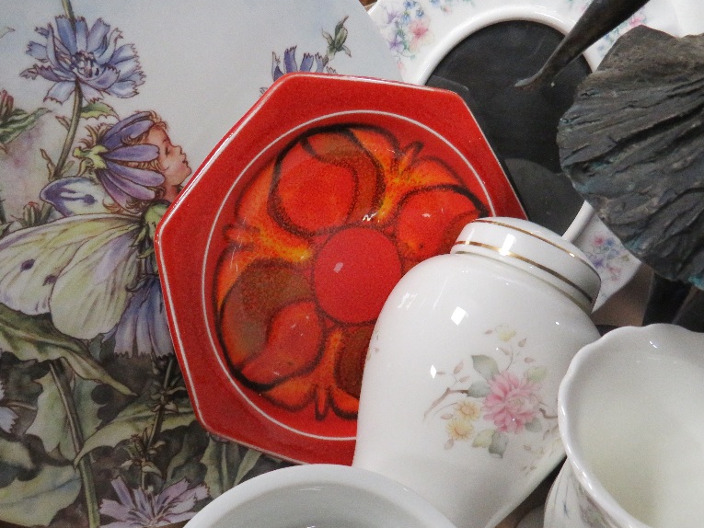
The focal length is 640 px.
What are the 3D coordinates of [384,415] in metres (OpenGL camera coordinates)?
(0.02, -0.07, -0.31)

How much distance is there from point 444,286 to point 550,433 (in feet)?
0.29

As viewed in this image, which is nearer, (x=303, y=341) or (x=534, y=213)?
(x=303, y=341)

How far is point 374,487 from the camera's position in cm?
25

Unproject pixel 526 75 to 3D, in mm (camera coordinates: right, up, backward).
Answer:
(123, 132, -450)

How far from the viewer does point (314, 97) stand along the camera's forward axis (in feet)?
1.18

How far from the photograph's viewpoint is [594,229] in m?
0.42

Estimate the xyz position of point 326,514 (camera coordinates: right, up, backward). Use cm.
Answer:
(-1, -11, -28)

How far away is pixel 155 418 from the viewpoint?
0.37m

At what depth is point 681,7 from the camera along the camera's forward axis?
17.0 inches

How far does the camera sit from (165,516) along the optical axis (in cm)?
36

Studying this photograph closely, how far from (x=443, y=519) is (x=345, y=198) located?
0.65 feet

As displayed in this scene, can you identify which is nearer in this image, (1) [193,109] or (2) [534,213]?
(1) [193,109]

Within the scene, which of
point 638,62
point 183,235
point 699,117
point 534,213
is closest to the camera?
point 699,117

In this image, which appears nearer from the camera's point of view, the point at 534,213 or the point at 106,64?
the point at 106,64

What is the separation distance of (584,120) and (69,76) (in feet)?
0.87

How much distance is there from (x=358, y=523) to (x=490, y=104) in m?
0.30

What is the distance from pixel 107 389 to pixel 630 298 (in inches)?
14.3

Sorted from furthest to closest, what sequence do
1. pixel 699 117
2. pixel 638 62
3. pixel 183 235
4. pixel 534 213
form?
pixel 534 213, pixel 183 235, pixel 638 62, pixel 699 117

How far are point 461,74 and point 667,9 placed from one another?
0.14m

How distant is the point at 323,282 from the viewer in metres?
0.37

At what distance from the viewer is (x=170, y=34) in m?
0.36

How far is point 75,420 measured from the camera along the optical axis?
35 centimetres
